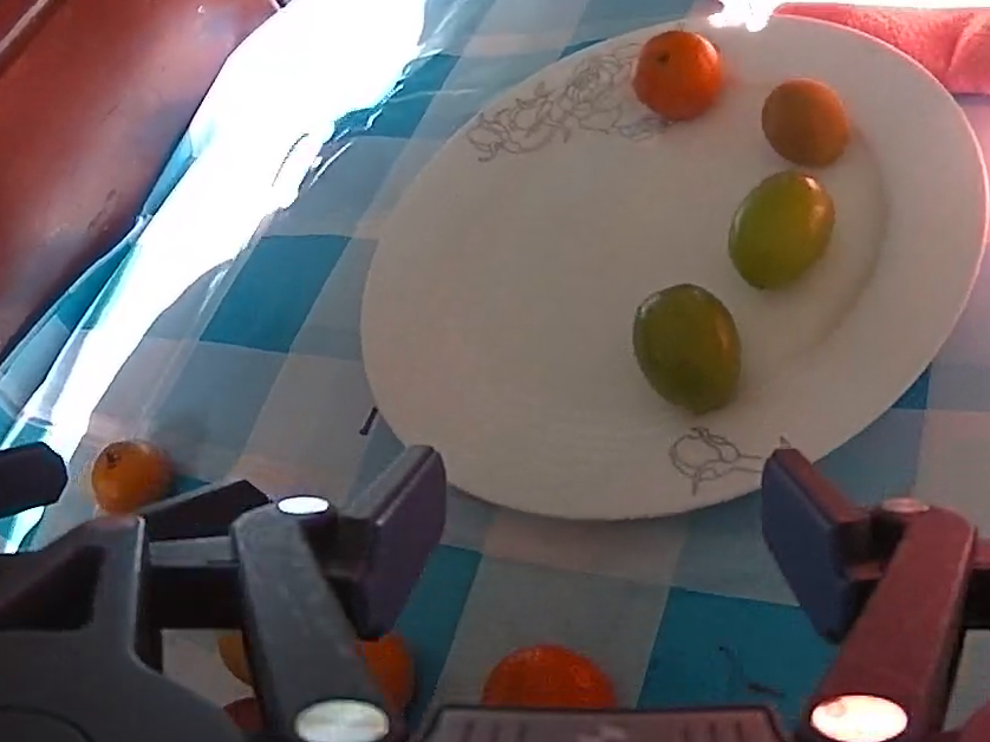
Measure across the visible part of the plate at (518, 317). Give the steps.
Physical size: about 20.0 cm
Opposite edges: (379, 413), (966, 120)
Size in the image = sqrt((966 - 379)^2 + (413 - 120)^2) = 656 px
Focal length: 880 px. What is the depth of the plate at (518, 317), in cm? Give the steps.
Distance from the camera = focal length * physical size / size in the image = 880 * 20.0 / 656 = 26.8 cm
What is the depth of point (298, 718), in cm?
5.6
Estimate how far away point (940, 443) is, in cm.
20.7
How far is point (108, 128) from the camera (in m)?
0.42
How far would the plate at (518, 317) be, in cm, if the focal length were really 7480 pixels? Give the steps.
Distance from the camera = focal length * physical size / size in the image = 7480 * 20.0 / 656 = 228.0 cm
